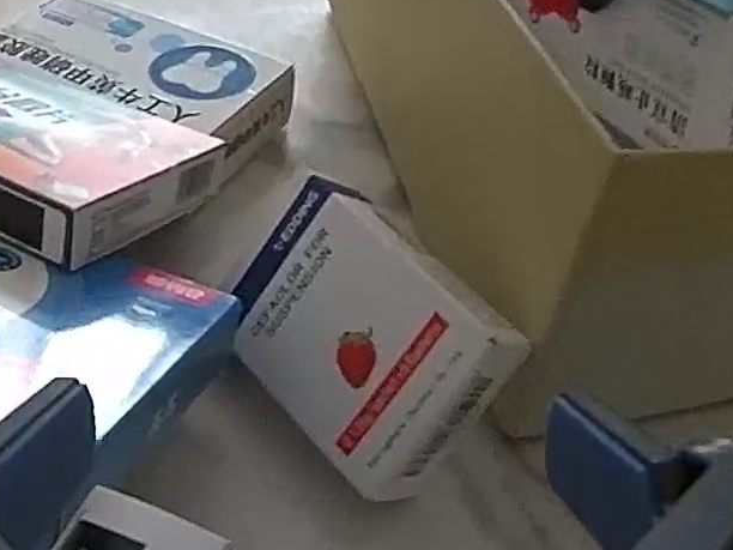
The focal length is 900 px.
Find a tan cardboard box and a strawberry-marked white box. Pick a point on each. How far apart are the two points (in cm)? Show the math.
Tan cardboard box: at (658, 277), depth: about 22.8 cm
Strawberry-marked white box: at (385, 358), depth: about 23.9 cm
Offset in the image plane: about 7.7 cm
Depth offset = 23.9 - 22.8 = 1.1 cm
Straight-line distance = sqrt(offset in the image plane^2 + depth offset^2) = sqrt(7.7^2 + 1.1^2) = 7.8 cm
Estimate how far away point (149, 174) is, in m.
0.27
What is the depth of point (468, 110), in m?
0.28
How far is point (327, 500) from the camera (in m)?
0.25
